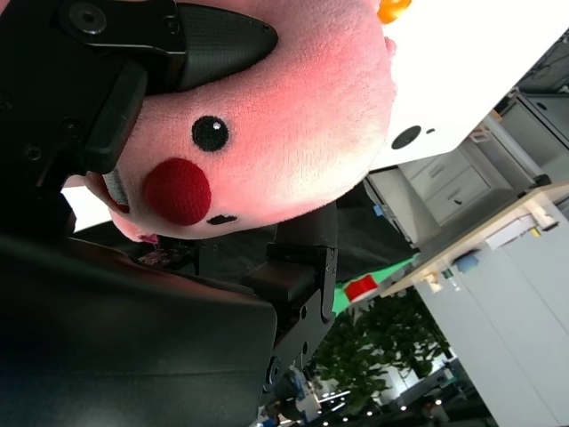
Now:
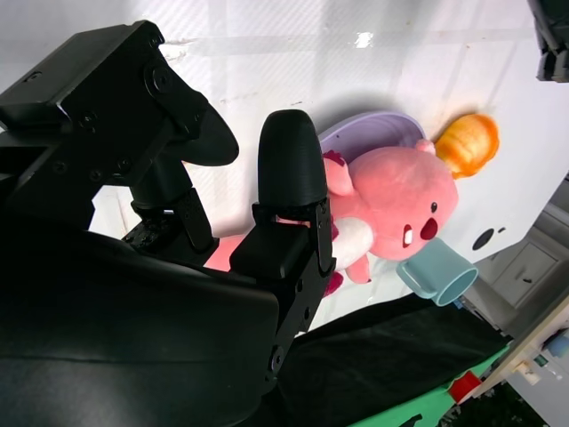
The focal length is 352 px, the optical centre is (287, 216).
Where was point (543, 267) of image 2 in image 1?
[476, 191]
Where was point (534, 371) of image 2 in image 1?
[439, 281]
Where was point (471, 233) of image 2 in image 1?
[391, 126]
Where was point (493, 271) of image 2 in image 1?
[430, 189]
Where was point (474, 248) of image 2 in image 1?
[393, 147]
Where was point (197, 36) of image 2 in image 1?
out of view
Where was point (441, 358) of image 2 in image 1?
[344, 259]
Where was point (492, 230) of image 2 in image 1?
[418, 128]
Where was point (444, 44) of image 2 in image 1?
out of view
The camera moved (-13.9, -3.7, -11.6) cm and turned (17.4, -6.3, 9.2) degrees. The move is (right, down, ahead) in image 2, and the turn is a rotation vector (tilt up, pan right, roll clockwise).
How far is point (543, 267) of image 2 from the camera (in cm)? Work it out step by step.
In image 1: (476, 191)
Lens distortion: small
Without the rotation = (476, 191) rotated by (-17.4, 6.3, -9.2) degrees = (534, 265)
Shift in x = 534 − 543 = -9 px, too small to triangulate
Depth by eye ≈ 185.7 cm
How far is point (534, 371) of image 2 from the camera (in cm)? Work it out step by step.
In image 1: (439, 281)
Lens distortion: small
Without the rotation = (439, 281) rotated by (-17.4, 6.3, -9.2) degrees = (526, 375)
Shift in x = 526 − 534 = -8 px, too small to triangulate
Depth by eye ≈ 220.8 cm
